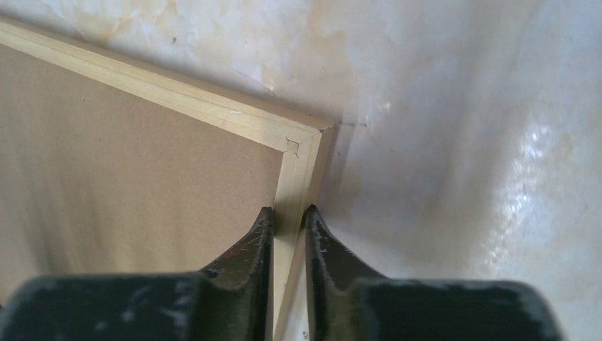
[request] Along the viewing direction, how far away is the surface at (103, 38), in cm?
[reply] 18.2
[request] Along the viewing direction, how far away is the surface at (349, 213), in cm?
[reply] 14.4
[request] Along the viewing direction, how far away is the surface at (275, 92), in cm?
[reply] 14.3
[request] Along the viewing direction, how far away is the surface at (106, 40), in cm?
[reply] 18.1
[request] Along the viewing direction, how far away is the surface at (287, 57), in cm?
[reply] 13.5
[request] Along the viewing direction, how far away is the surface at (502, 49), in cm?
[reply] 10.1
